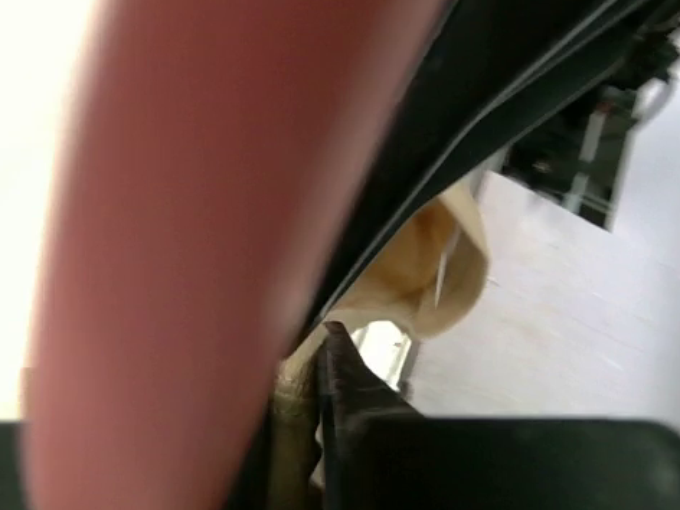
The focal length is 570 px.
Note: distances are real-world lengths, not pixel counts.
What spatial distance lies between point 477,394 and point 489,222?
0.15m

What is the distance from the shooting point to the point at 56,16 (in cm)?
47.7

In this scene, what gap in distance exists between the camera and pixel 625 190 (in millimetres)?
540

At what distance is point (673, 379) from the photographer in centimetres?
48.2

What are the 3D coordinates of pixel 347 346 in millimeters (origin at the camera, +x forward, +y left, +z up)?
(121, -2, -20)

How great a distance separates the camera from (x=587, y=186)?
0.53 m

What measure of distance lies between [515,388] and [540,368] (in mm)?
30

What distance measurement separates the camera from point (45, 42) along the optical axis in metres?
0.47

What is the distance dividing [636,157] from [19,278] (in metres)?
0.55

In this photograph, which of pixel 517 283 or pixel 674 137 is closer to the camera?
pixel 517 283

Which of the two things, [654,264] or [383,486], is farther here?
[654,264]

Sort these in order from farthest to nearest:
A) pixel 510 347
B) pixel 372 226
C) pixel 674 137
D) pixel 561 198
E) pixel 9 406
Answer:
1. pixel 674 137
2. pixel 561 198
3. pixel 510 347
4. pixel 9 406
5. pixel 372 226

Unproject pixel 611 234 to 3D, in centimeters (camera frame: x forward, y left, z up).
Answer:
(51.9, -24.6, 1.9)

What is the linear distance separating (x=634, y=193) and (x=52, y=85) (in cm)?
52.6

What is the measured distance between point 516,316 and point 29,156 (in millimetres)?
410

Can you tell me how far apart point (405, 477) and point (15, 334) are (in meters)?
0.43

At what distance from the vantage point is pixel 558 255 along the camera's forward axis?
497 mm

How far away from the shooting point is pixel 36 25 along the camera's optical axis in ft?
1.54

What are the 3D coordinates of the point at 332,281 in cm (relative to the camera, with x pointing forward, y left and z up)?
(8.0, 0.1, -0.4)

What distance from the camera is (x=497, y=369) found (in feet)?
1.48

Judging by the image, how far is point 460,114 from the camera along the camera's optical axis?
0.215 feet

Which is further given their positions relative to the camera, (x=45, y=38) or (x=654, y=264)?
(x=654, y=264)

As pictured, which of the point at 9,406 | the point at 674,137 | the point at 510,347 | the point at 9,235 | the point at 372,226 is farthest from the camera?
the point at 674,137
